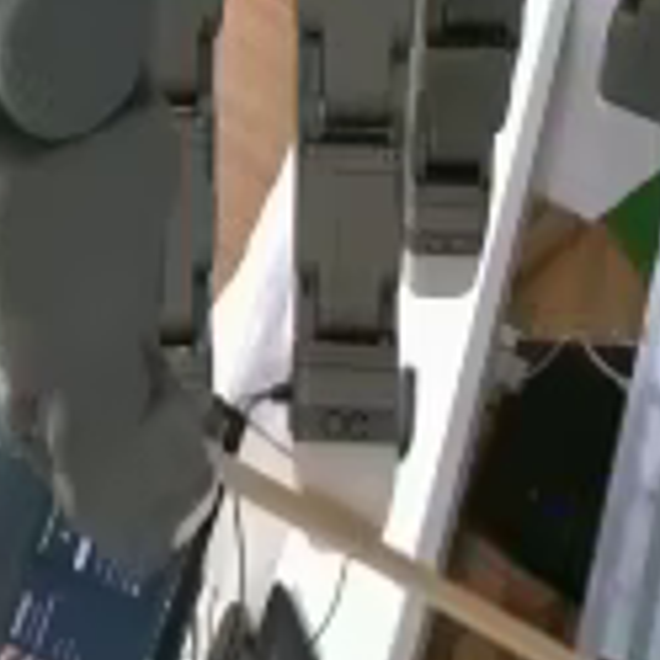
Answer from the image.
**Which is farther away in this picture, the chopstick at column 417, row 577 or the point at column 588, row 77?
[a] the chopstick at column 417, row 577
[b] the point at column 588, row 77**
[b] the point at column 588, row 77

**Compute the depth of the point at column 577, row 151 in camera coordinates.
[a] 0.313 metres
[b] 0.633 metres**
[b] 0.633 metres

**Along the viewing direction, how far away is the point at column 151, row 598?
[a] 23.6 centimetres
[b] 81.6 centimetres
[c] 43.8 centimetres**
[b] 81.6 centimetres

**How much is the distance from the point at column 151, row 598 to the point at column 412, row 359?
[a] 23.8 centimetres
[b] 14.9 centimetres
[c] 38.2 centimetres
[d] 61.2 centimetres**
[c] 38.2 centimetres

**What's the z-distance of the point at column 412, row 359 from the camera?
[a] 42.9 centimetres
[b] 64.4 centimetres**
[b] 64.4 centimetres

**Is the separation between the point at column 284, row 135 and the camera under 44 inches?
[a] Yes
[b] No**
[b] No

